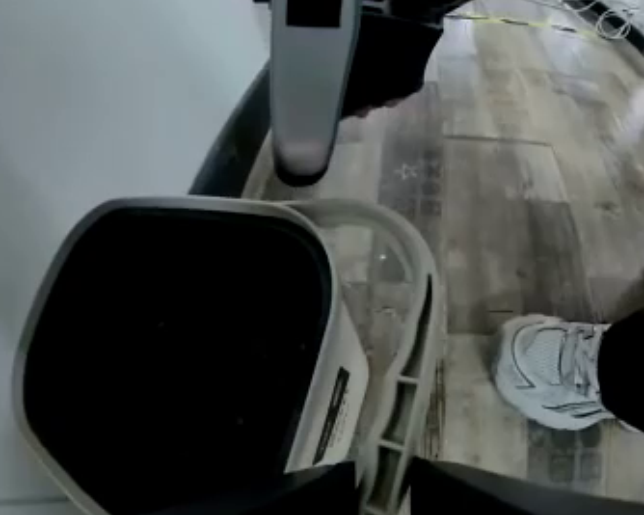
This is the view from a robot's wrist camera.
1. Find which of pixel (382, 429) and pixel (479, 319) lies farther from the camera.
pixel (479, 319)
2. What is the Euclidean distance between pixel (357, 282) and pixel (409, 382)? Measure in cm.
roughly 28.5 cm
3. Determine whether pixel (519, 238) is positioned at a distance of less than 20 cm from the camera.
no
